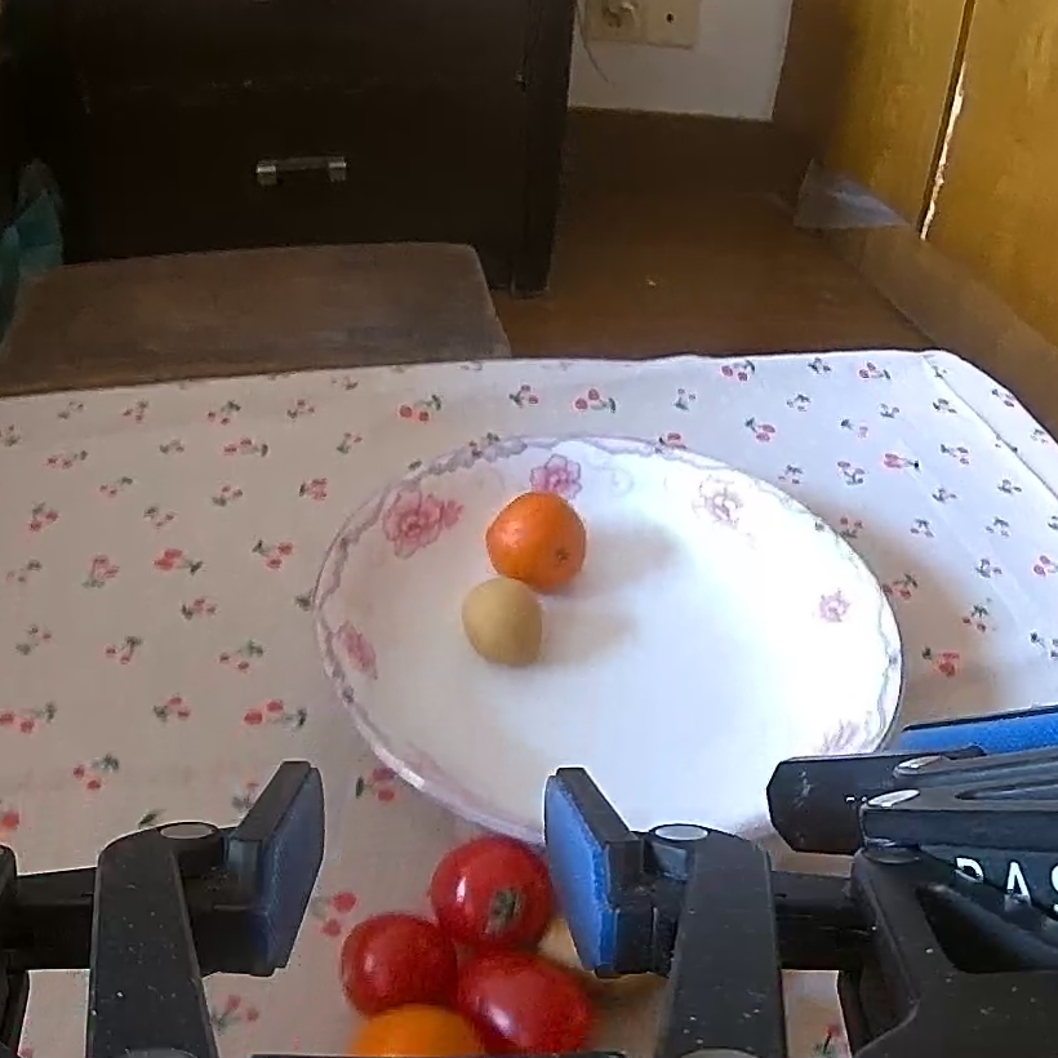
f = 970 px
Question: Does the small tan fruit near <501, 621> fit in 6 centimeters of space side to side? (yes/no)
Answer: Yes

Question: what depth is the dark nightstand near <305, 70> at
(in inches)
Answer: ~33.9 inches

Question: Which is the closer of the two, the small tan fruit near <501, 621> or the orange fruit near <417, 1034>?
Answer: The orange fruit

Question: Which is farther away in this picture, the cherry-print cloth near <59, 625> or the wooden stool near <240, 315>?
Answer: The wooden stool

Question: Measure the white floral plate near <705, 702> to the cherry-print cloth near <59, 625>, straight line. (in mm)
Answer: ~222 millimeters

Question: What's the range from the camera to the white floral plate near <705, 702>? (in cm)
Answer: ~30.0 centimeters

